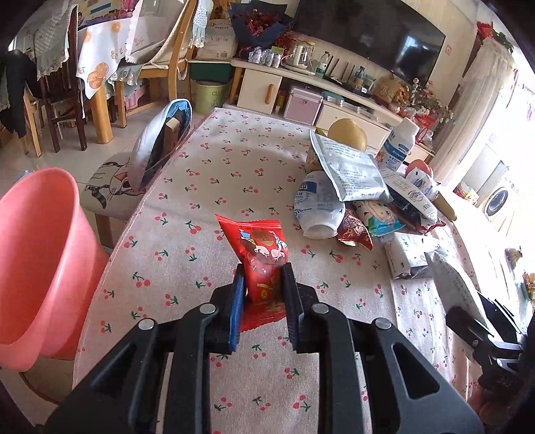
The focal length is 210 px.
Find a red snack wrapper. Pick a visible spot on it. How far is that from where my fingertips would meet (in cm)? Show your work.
Where the fingertips would meet: pixel (263, 271), depth ≈ 13.1 cm
Red snack wrapper: pixel (259, 244), depth ≈ 12.1 cm
Forward = object depth - fingertip depth = 12.1 - 13.1 = -1.0 cm
Right of the fingertips ≈ -0.3 cm
Down from the fingertips ≈ -1.9 cm
Distance = √(forward² + right² + down²) = √((-1.0)² + (-0.3)² + (-1.9)²) = 2.2 cm
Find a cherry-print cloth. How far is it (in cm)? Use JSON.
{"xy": [240, 166], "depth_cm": 27.6}
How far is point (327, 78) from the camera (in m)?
1.19
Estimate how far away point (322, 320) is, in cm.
7.1
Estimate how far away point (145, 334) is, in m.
0.06
